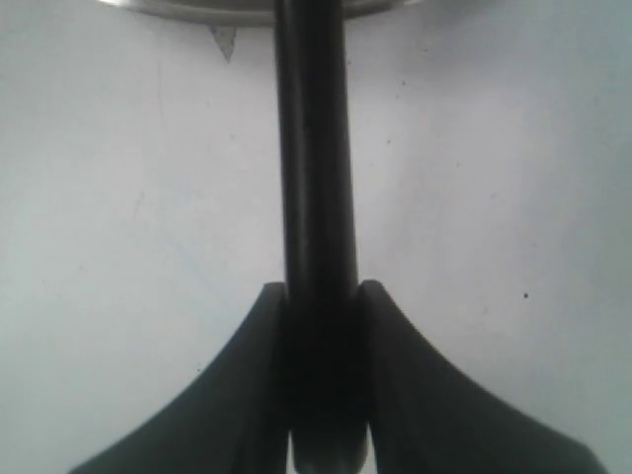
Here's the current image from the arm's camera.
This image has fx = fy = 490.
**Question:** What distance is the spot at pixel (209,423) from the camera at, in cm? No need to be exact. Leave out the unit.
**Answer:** 7

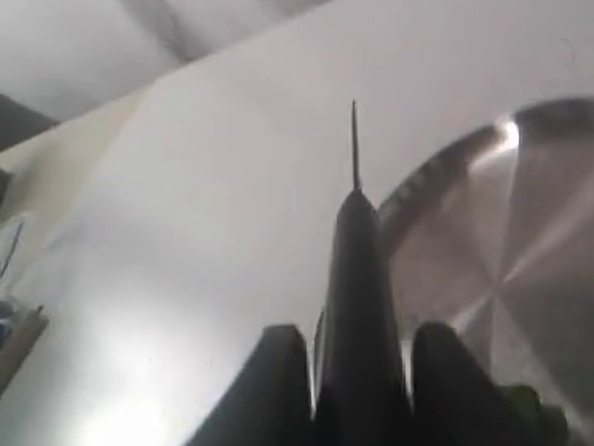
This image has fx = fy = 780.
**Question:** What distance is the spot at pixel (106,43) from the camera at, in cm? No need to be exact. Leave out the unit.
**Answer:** 148

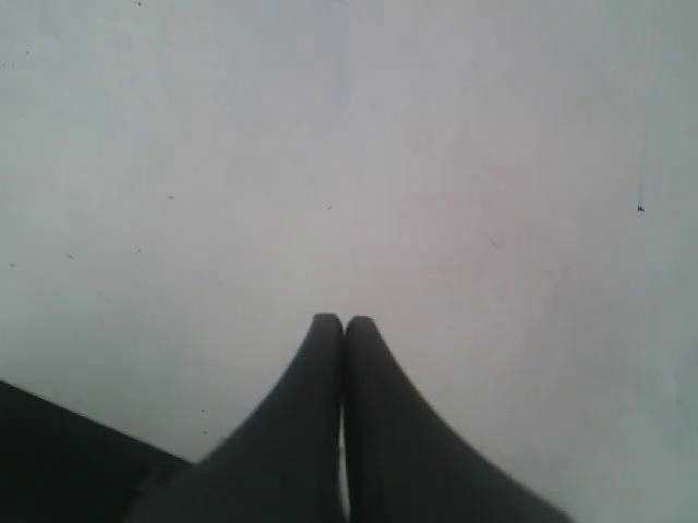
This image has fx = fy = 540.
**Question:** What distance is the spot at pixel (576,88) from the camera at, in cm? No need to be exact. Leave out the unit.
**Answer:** 25

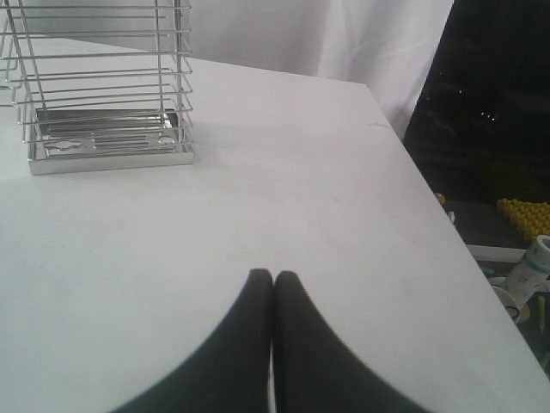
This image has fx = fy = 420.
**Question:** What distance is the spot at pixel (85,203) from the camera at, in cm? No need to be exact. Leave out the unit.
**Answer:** 36

